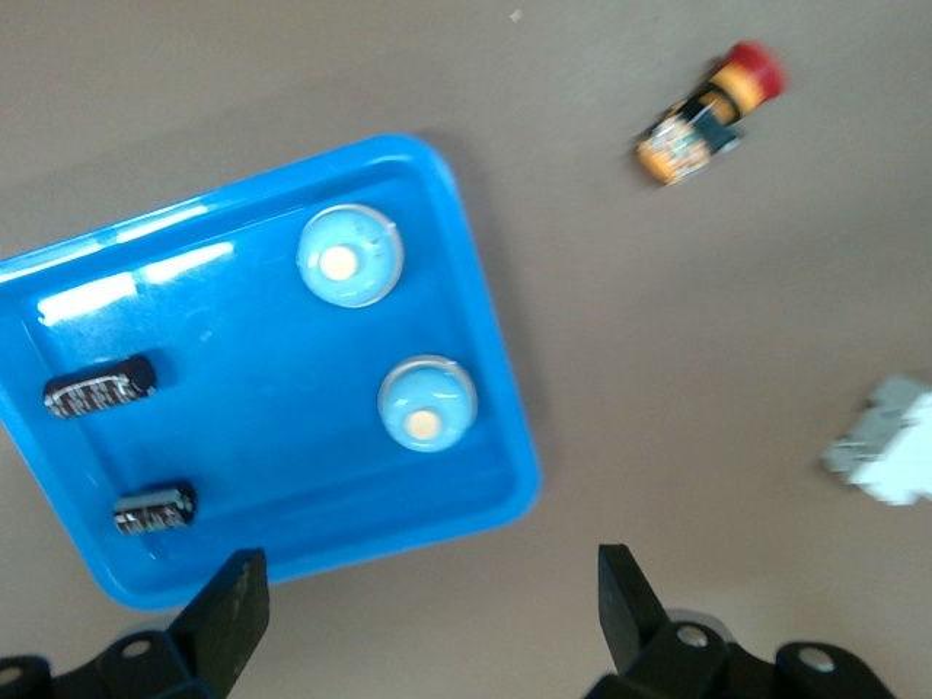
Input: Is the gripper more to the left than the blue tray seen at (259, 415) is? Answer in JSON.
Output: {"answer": false}
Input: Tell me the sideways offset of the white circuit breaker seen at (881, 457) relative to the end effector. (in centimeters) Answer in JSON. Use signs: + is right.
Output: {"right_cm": 28.2}
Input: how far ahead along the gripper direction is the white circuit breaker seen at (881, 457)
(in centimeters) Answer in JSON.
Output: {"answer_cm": 19.5}
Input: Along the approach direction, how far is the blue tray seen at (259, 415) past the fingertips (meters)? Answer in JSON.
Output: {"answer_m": 0.235}
